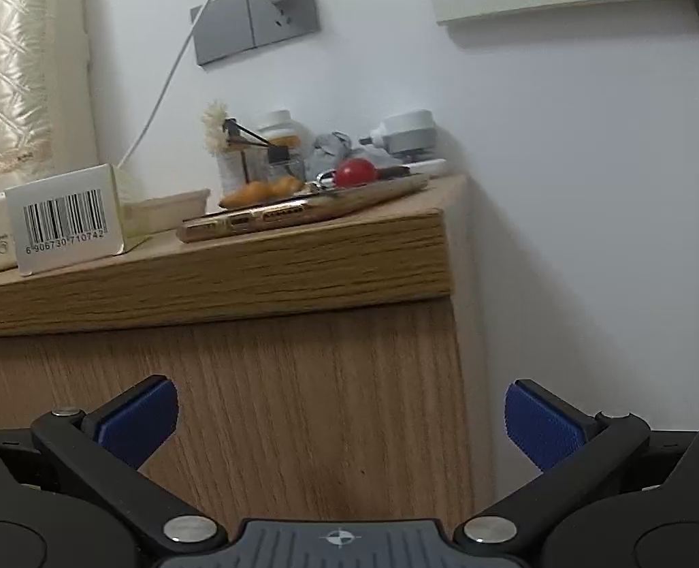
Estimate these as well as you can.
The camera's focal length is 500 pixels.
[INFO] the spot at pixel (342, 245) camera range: 148 mm
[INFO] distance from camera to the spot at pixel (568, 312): 571 mm
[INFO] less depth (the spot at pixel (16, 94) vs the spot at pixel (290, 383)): The spot at pixel (290, 383)
